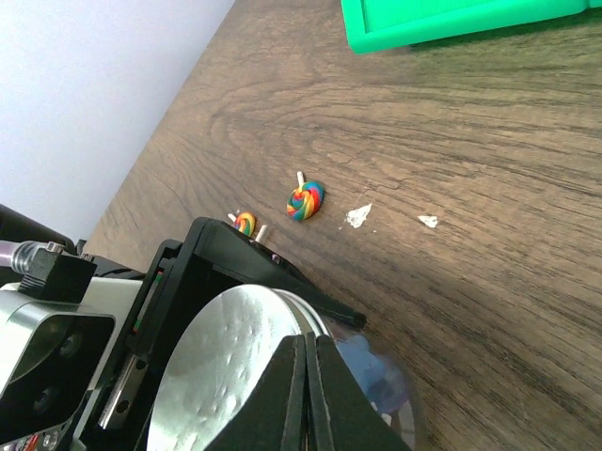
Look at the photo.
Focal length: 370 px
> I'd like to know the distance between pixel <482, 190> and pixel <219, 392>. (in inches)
5.1 in
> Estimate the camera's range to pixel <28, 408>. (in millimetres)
115 mm
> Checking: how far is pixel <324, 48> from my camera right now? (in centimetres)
30.8 cm
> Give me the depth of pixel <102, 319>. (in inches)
5.4 in
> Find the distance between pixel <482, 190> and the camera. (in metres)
0.155 m
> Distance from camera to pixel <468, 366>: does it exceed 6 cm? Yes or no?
Yes
